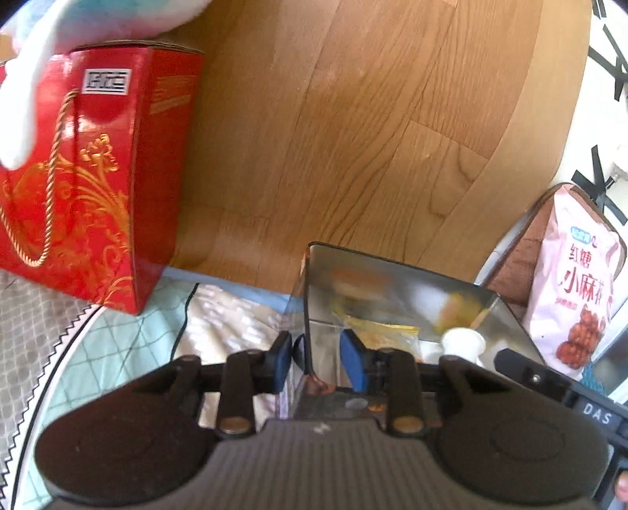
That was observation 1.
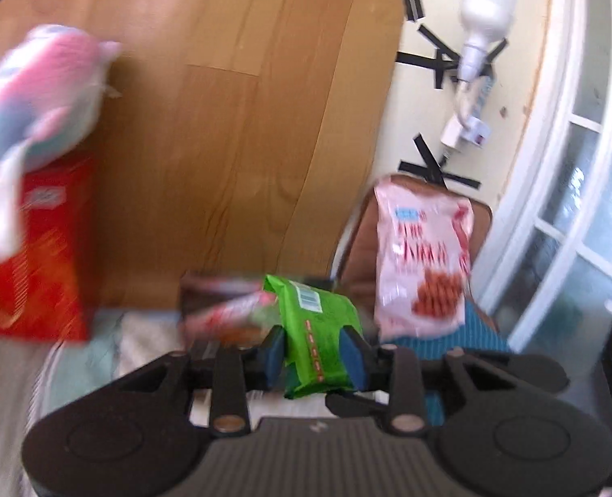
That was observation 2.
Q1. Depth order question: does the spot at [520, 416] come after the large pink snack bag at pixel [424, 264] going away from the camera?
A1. nope

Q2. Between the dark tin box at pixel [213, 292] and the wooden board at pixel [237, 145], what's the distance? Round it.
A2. 18 centimeters

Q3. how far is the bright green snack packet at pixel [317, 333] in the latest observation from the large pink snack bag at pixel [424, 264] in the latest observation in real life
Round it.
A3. 32 centimeters

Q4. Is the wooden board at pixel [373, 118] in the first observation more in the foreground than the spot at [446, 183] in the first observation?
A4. yep

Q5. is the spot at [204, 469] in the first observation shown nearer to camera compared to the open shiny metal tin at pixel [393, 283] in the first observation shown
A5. yep

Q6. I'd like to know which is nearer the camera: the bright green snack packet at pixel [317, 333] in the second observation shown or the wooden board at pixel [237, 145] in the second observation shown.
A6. the bright green snack packet

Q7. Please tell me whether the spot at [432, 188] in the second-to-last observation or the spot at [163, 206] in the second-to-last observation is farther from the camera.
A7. the spot at [432, 188] in the second-to-last observation

